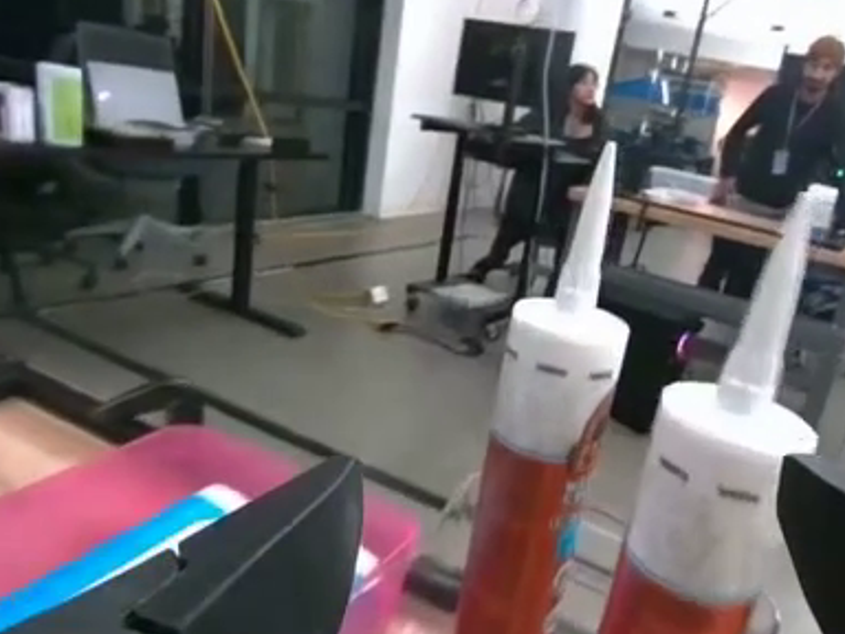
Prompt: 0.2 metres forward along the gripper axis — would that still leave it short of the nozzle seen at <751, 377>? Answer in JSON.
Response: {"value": false}

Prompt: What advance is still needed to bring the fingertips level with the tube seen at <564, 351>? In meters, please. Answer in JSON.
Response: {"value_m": 0.168}

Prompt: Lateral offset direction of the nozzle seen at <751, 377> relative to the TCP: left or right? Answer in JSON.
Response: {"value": "right"}

